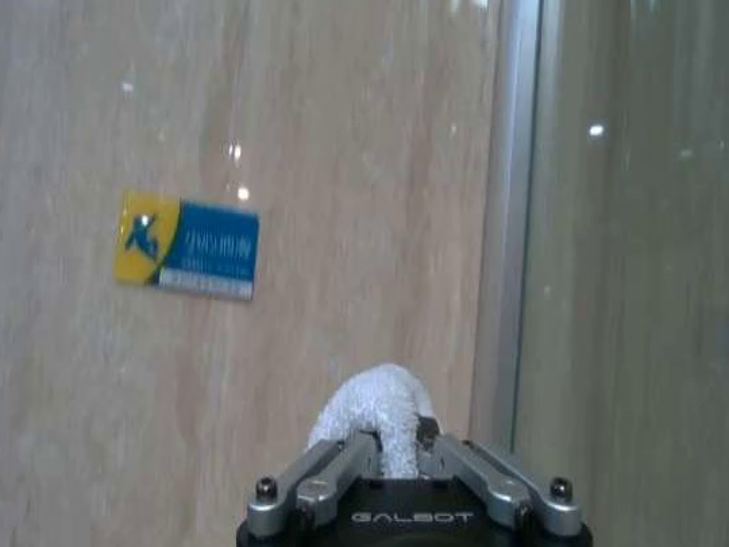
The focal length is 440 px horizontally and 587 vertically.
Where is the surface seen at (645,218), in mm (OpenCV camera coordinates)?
(280, -41, 428)

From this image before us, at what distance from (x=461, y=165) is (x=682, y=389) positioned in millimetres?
268

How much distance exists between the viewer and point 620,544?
393 millimetres

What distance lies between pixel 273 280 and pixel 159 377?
0.120 m

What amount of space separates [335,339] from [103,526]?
9.30 inches

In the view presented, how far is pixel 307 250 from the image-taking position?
418mm

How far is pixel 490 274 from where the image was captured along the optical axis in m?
0.432

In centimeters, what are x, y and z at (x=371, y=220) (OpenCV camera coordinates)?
(0.7, -3.8, 42.9)

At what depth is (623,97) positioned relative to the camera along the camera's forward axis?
45.7 cm

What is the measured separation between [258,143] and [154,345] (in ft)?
0.548

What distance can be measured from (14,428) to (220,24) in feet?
1.053

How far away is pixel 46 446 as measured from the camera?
0.380 meters

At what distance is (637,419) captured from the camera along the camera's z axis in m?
0.407

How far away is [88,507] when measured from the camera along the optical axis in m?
0.382

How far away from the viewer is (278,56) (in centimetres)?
41.9

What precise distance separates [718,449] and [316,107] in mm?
454

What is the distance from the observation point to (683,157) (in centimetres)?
42.7

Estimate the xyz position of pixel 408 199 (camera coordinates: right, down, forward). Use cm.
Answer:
(4.4, -5.5, 43.6)
